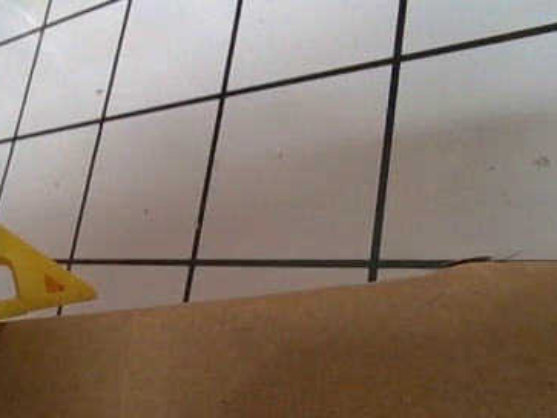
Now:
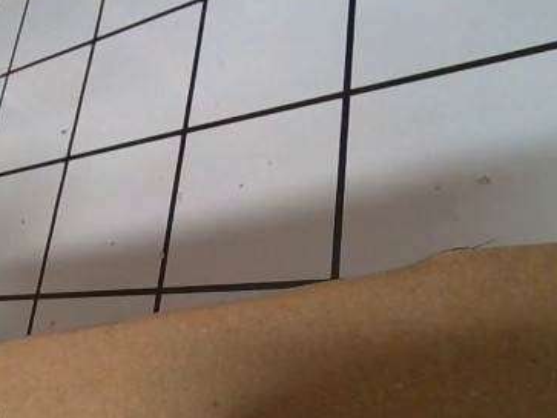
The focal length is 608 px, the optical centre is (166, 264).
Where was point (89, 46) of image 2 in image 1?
[126, 0]
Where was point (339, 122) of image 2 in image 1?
[387, 90]
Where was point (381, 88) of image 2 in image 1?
[434, 55]
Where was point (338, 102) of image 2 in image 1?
[387, 68]
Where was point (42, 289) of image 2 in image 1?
[75, 255]
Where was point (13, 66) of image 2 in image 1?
[48, 20]
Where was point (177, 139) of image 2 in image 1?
[214, 103]
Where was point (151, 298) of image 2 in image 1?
[184, 271]
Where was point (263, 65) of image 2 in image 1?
[308, 25]
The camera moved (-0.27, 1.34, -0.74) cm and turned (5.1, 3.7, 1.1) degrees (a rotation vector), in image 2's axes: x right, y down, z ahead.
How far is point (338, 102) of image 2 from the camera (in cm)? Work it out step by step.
In image 1: (387, 68)
Lens distortion: small
Without the rotation = (387, 68) rotated by (-5.1, -3.7, -1.1) degrees = (336, 126)
Shift in y = 126 − 102 = 24 px
Pixels from centre = 126 − 264 = -138 px
Depth = (focal length × move down − pixels from centre × move ahead) / shift = (608 × 1.34 − (-138) × (-0.74)) / 24 = (814.72 − 102.12) / 24 = 712.6 / 24 = 29.7 cm
